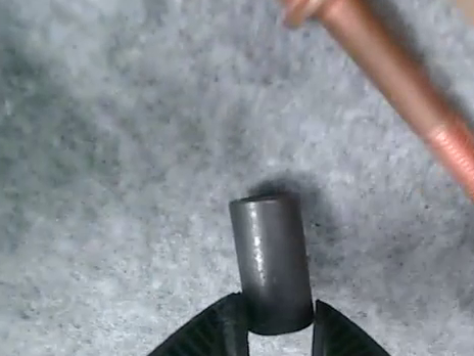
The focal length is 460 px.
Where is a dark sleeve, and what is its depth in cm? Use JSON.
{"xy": [270, 263], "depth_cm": 10.9}
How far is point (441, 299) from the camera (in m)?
0.140
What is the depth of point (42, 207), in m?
0.130
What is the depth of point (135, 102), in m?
0.114
